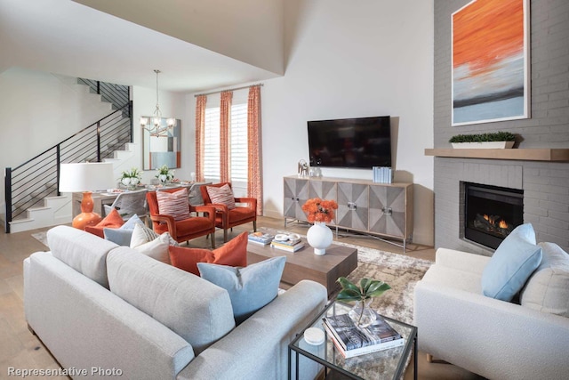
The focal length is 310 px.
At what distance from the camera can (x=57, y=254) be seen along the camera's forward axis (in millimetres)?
2131

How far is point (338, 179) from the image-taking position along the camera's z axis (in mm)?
5238

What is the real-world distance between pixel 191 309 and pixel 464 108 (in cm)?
377

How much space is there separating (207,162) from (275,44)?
318 centimetres

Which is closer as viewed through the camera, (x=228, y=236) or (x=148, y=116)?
(x=228, y=236)

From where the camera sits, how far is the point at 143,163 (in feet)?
23.4

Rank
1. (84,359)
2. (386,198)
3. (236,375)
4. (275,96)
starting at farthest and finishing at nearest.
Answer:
(275,96) → (386,198) → (84,359) → (236,375)

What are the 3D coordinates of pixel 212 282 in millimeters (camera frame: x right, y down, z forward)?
(-343, 437, 1466)

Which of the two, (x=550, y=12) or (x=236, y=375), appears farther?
(x=550, y=12)

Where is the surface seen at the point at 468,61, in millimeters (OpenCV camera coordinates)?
(2122, -1479, 3580)

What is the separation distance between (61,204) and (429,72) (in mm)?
6780

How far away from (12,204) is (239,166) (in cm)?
454

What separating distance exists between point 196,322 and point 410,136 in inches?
170

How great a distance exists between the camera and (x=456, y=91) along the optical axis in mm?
3768

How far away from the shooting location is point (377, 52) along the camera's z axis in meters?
4.88

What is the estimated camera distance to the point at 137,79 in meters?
6.16

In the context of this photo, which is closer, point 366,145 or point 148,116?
point 366,145

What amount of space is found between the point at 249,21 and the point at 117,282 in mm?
4800

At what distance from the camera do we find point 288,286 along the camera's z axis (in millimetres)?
3105

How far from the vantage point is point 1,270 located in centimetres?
362

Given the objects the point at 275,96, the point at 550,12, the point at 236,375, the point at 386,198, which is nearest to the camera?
the point at 236,375

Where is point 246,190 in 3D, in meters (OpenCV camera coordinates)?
(-0.84, 0.02, 6.87)

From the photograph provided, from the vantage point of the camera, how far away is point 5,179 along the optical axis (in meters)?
5.14
